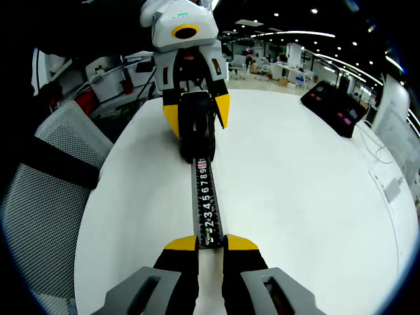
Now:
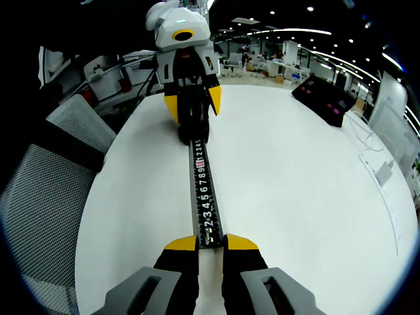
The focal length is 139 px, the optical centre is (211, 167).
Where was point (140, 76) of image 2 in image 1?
[141, 78]
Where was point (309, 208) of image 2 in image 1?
[321, 236]
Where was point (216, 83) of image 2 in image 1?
[225, 91]
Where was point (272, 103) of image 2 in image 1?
[282, 111]
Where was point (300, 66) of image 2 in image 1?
[303, 69]
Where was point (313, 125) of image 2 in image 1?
[325, 137]
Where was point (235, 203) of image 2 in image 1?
[244, 235]
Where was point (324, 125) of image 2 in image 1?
[334, 135]
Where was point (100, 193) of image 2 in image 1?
[96, 213]
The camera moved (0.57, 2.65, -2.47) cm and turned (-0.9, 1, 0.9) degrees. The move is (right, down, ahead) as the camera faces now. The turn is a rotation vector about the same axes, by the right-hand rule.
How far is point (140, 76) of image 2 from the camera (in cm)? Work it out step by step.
Match in image 1: (141, 78)
Lens distortion: too large to triangulate
Estimated depth ≈ 89.5 cm
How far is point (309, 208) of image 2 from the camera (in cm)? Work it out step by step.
Match in image 1: (321, 236)
Lens distortion: too large to triangulate
Estimated depth ≈ 13.7 cm
